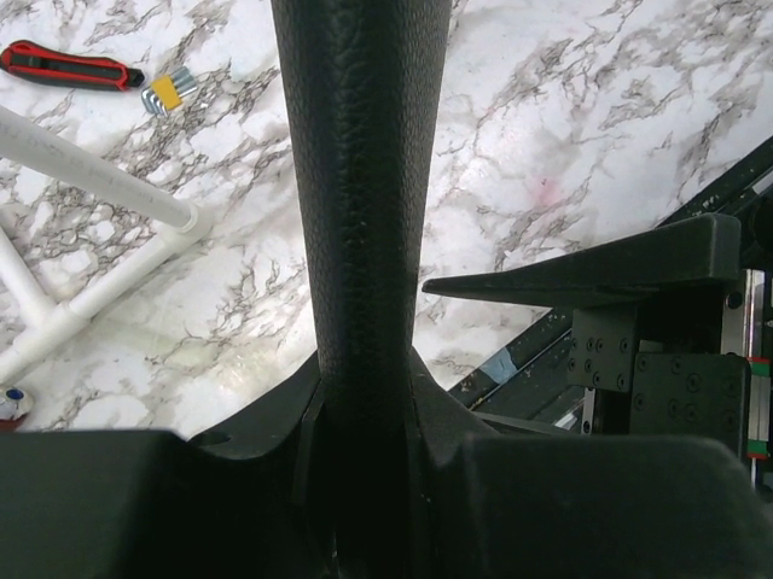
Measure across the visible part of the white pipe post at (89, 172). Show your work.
Physical size ≈ 2.4 cm
Edges: (82, 189), (98, 156)
Size in pixels = √((98 − 82)² + (189 − 156)²) = 37 px
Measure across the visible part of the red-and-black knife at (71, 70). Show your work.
Physical size ≈ 3.4 cm
Edges: (68, 87), (74, 55)
Size in pixels = √((74 − 68)² + (87 − 55)²) = 33 px
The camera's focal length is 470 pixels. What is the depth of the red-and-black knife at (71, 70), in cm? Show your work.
Depth = focal length × physical size ÷ size in pixels = 470 × 3.4 ÷ 33 = 48.4 cm
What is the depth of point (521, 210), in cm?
48.6
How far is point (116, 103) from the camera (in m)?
0.51
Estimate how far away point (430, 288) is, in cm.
22.5
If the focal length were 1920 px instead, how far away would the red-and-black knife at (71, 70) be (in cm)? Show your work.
Depth = focal length × physical size ÷ size in pixels = 1920 × 3.4 ÷ 33 = 197.8 cm
